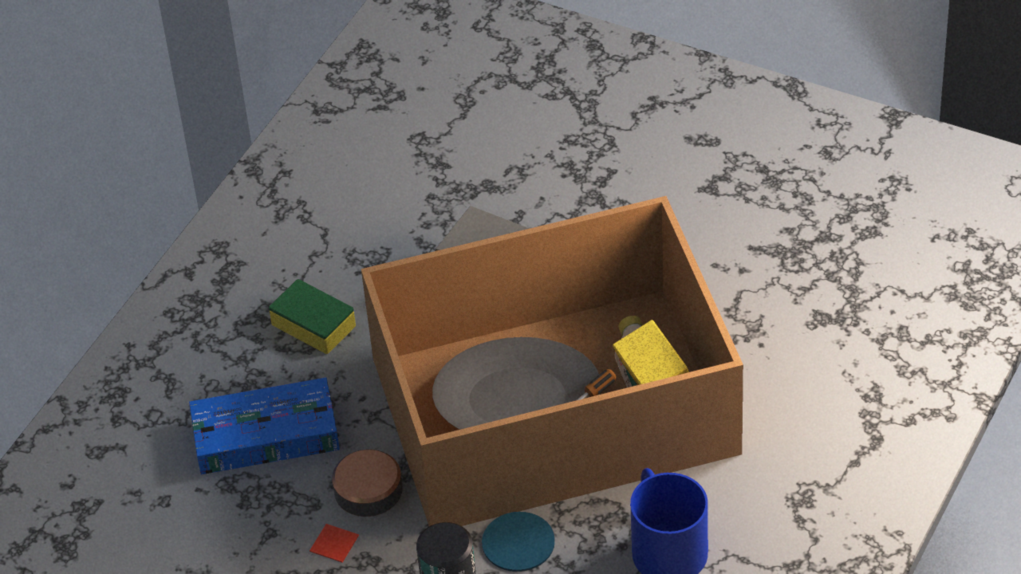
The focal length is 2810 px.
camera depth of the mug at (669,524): 3.42 m
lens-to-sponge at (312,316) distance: 3.64 m
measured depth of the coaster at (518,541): 3.41 m
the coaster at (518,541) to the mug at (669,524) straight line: 0.19 m
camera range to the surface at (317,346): 3.64 m
